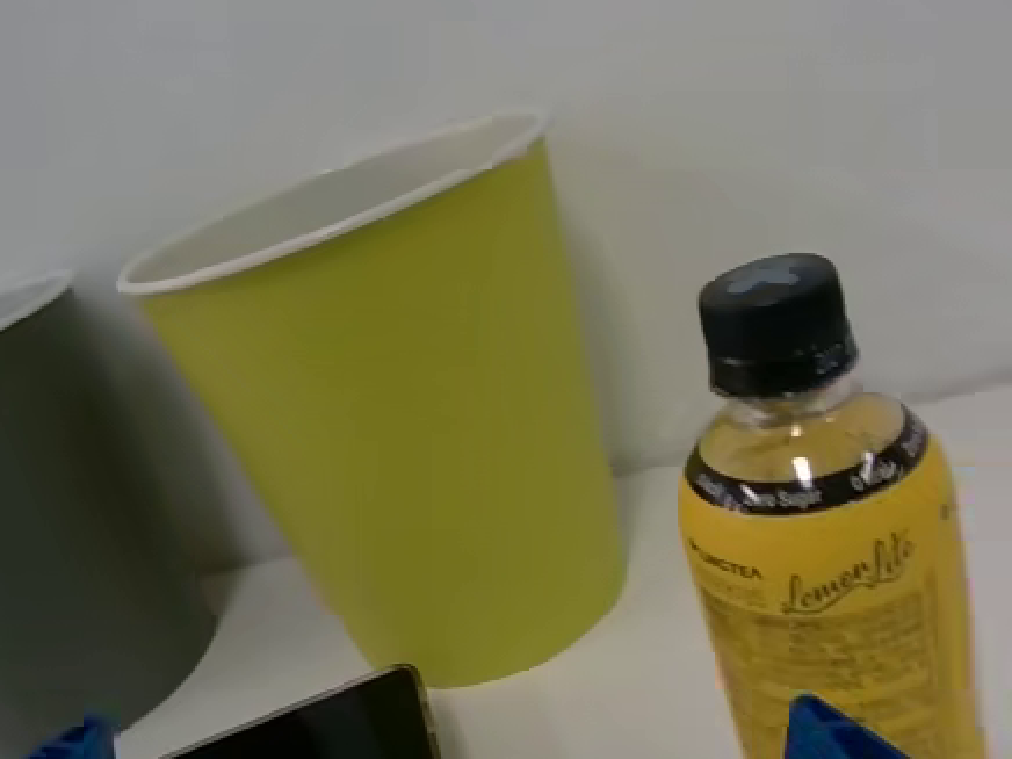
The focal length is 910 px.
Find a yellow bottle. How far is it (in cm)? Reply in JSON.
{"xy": [808, 525], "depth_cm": 19.5}
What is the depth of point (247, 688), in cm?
50.9
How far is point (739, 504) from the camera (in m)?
0.20
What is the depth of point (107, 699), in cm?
50.7
